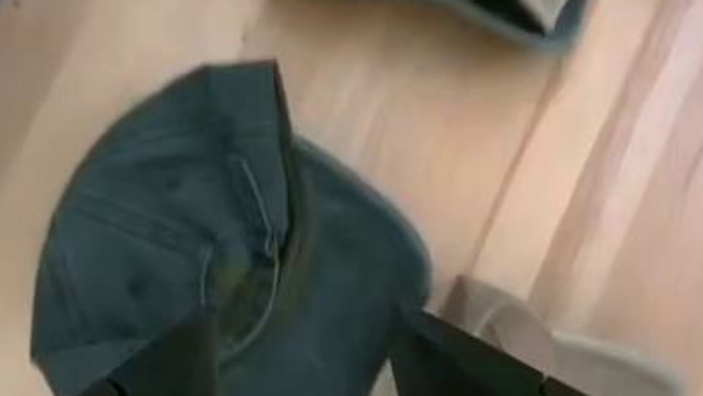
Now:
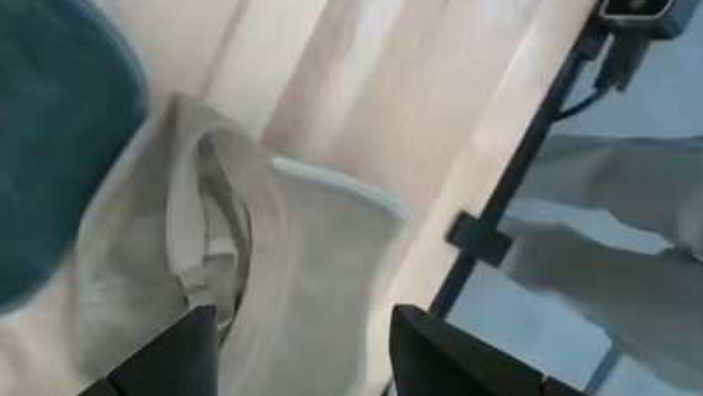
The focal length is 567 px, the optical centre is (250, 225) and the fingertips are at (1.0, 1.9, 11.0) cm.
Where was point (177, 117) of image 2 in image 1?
[464, 296]
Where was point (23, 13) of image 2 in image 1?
[338, 216]
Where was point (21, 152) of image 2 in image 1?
[326, 327]
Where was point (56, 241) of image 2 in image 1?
out of view
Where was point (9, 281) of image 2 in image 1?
out of view
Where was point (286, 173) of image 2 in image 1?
[563, 344]
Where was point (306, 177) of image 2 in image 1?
[582, 347]
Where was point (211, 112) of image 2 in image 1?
[499, 291]
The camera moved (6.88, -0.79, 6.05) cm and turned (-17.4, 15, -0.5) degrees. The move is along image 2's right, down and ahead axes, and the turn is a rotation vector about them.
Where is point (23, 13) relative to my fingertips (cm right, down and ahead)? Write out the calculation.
Same point in image 1: (338, 216)
Lens distortion: small
Corrected for the turn = (338, 216) rotated by (17.4, -15, 0.5) degrees = (189, 37)
Shift in x = 189 - 23 = 166 px
Pixels from centre = 189 - 250 = -61 px
Depth = (focal length * move right - pixels from centre * move ahead) / shift = (567 * 6.88 - (-61) * 6.05) / 166 = (3900.96 - (-369.05)) / 166 = 4270.01 / 166 = 25.7 cm
Right of the camera = (x - centre x) * depth / focal length = (23 - 250) * 25.7 / 567 = -10.3 cm
Down from the camera = (y - centre y) * depth / focal length = (13 - 225) * 25.7 / 567 = -9.6 cm
Offset = (right, down, depth) - fingertips = (-10.3, -9.6, 25.7) - (1.0, 1.9, 11.0) = (-11.3, -11.5, 14.7) cm
If I closed now, would that point be between the fingertips? no
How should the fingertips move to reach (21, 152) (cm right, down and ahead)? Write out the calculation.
Same point in image 1: (326, 327)
Lens distortion: small
Corrected for the turn = (326, 327) rotated by (17.4, -15, 0.5) degrees = (175, 152)
Shift in x = 175 - 21 = 154 px
Pixels from centre = 175 - 250 = -75 px
Depth = (focal length * move right - pixels from centre * move ahead) / shift = (567 * 6.88 - (-75) * 6.05) / 154 = (3900.96 - (-453.75)) / 154 = 4354.71 / 154 = 28.3 cm
Right of the camera = (x - centre x) * depth / focal length = (21 - 250) * 28.3 / 567 = -11.4 cm
Down from the camera = (y - centre y) * depth / focal length = (152 - 225) * 28.3 / 567 = -3.6 cm
Offset = (right, down, depth) - fingertips = (-11.4, -3.6, 28.3) - (1.0, 1.9, 11.0) = (-12.4, -5.5, 17.3) cm
If I closed now, would that point be between the fingertips? no
